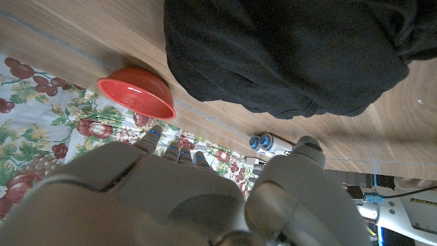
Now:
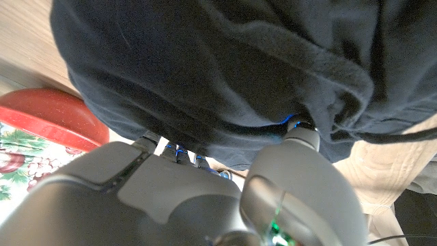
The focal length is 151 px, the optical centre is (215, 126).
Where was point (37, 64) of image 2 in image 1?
[129, 47]
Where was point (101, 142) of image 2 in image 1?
[170, 105]
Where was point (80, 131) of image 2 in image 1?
[158, 95]
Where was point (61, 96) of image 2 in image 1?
[142, 71]
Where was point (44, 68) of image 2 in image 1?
[133, 49]
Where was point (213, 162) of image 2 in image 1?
[255, 125]
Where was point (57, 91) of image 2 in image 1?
[138, 68]
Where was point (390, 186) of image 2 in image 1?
out of view
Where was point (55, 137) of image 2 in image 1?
[135, 107]
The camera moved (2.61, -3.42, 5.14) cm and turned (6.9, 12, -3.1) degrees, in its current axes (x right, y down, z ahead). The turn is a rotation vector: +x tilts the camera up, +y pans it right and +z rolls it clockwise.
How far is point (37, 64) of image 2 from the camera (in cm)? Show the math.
Same point in image 1: (129, 47)
Lens distortion: small, but non-square pixels can throw off triangulation
Depth by eye ≈ 18.5 cm
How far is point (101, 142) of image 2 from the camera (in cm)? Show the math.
Same point in image 1: (170, 105)
Lens distortion: small
Without the rotation = (170, 105) rotated by (-6.9, -12, 3.1) degrees = (134, 119)
Parallax in x = 134 − 101 = 33 px
Pixels from centre = 134 − 215 = -81 px
Depth = (focal length × move right − pixels from centre × move ahead) / parallax = (151 × 2.61 − (-81) × 5.14) / 33 = (394.11 − (-416.34)) / 33 = 810.45 / 33 = 24.6 cm
